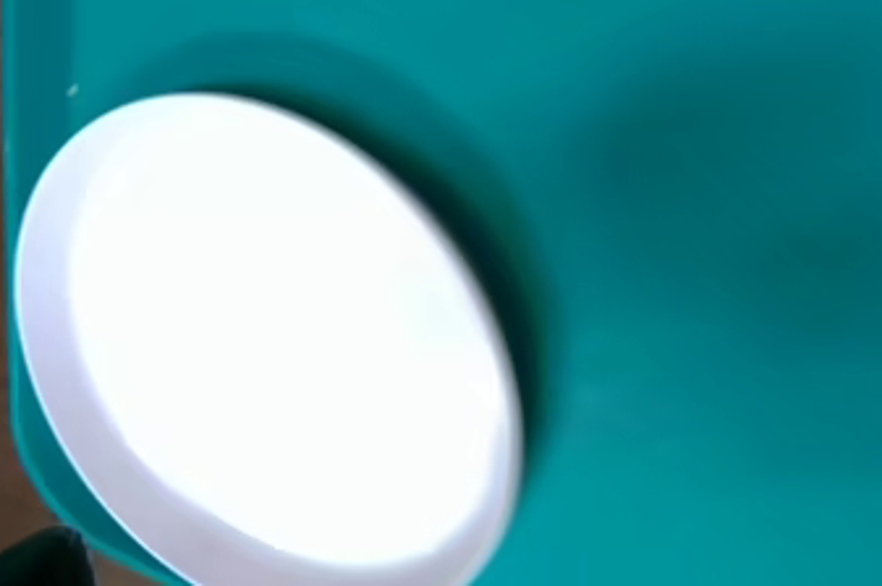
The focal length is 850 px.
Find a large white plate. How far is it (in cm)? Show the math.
Pixel: (273, 357)
Edges: (60, 151), (478, 569)
Span in pixels = √((478 − 60)² + (569 − 151)²) = 591 px
True span ≈ 19.6 cm
Depth = focal length × true span / span in pixels = 850 × 19.6 / 591 = 28.2 cm
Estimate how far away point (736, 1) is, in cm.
20.5
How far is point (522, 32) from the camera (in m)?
0.226
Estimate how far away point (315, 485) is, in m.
0.310
